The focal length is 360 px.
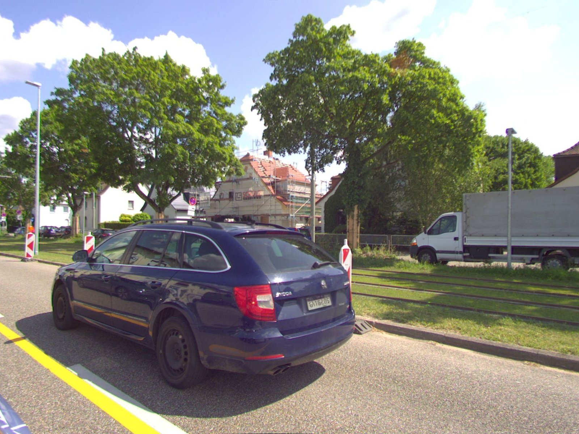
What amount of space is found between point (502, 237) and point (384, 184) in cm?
1084

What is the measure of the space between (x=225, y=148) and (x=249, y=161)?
984 cm

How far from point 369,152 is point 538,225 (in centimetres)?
913

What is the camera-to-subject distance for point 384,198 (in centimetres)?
2385

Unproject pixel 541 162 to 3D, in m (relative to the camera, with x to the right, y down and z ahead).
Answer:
(27.45, -5.80, 40.47)

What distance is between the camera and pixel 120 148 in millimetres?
25767

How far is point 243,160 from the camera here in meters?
42.2

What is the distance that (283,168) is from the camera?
151 ft

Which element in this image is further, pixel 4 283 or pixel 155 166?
pixel 155 166

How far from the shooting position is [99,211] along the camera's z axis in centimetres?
5921

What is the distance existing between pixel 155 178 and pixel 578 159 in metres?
27.8

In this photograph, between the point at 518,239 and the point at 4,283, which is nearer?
the point at 4,283

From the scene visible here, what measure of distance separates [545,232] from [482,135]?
161 inches

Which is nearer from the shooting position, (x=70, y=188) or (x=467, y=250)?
(x=467, y=250)

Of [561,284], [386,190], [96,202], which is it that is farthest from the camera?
[96,202]

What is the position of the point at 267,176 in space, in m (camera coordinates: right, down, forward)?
(-2.58, -4.53, 41.13)

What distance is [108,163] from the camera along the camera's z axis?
26.4 m

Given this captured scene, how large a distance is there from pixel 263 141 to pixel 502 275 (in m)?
12.7

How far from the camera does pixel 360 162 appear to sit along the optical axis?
16966mm

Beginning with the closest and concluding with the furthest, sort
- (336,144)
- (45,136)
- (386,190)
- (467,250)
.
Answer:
(467,250), (336,144), (386,190), (45,136)

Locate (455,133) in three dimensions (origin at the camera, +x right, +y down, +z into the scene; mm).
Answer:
(6303, -3073, 14003)

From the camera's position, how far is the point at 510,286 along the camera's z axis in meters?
9.56

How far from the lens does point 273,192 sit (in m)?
38.7
